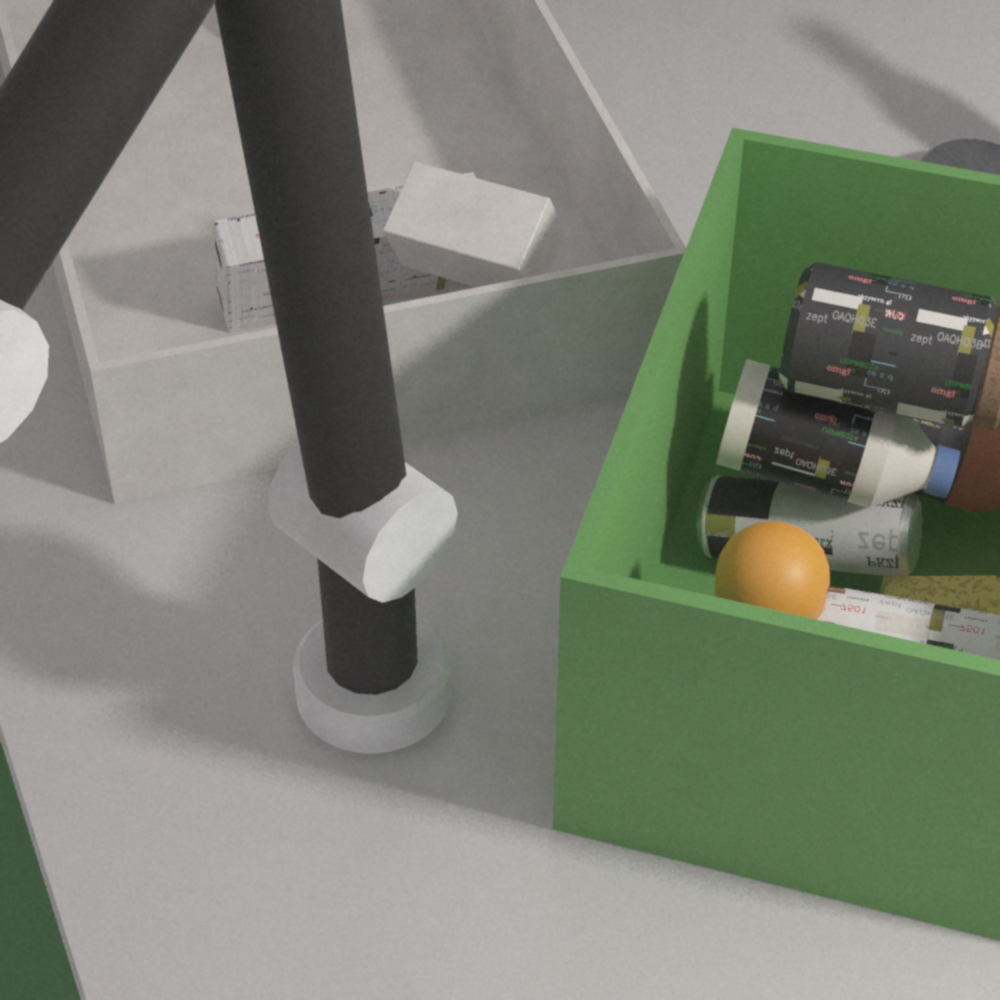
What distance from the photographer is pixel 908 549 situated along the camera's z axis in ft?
4.399

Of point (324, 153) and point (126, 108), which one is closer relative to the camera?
point (126, 108)

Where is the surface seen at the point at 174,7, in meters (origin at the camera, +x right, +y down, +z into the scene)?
(-0.132, -0.200, 0.888)

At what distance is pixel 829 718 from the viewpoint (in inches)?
44.61

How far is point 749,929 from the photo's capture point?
122.9cm

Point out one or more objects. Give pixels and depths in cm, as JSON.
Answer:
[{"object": "box", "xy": [472, 228], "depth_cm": 145.8}, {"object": "jar", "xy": [894, 347], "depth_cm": 124.3}]

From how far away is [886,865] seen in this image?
1206 millimetres

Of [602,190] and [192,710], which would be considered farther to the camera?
[602,190]

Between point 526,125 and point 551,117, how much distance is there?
6.3cm

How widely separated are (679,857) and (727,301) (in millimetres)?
404

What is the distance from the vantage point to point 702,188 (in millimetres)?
1696

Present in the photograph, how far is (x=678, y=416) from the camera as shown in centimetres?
135.4

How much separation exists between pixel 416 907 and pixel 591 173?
0.613m

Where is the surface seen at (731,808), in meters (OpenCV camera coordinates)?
(0.128, 0.171, 1.211)

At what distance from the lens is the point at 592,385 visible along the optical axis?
4.972ft

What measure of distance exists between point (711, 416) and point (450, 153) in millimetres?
352

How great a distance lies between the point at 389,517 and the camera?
3.866 ft
